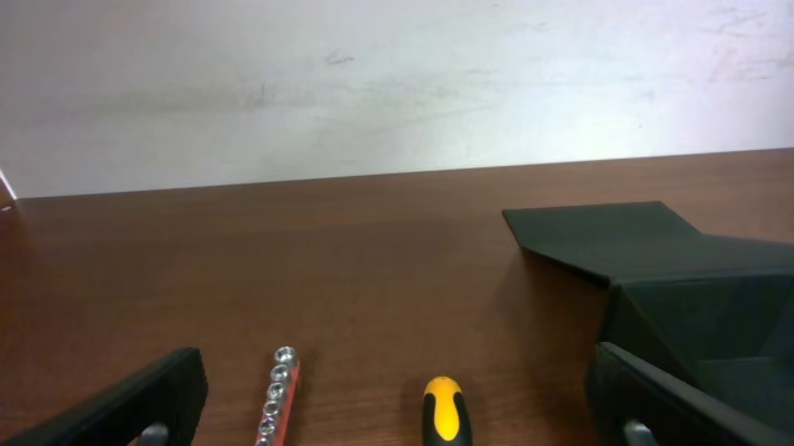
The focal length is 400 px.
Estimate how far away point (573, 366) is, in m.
0.298
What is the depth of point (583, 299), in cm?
36.0
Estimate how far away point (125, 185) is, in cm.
58.3
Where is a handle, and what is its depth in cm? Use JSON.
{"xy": [444, 414], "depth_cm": 23.4}
